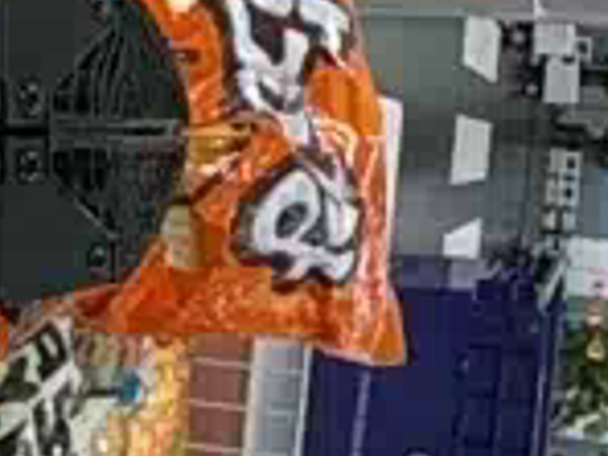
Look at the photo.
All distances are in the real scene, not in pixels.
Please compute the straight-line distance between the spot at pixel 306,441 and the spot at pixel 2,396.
My estimate is 36.9 inches.
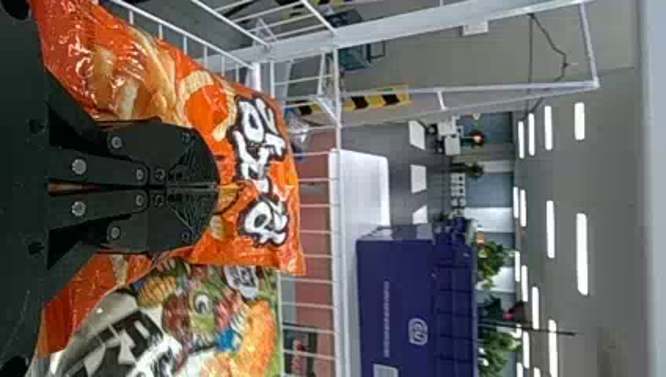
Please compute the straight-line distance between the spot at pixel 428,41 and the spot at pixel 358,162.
My estimate is 46.2 inches.
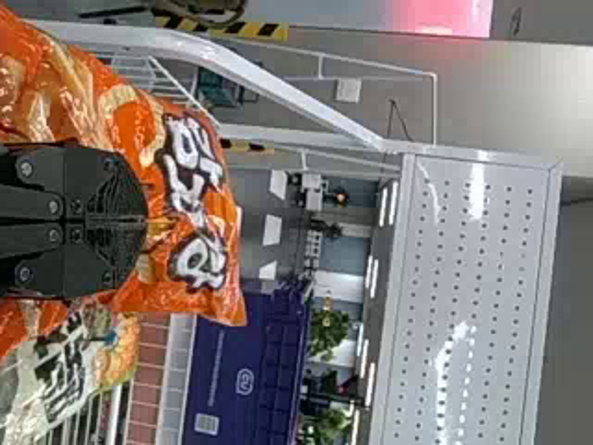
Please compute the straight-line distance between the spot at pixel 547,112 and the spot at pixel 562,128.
My estimate is 4.4 inches.
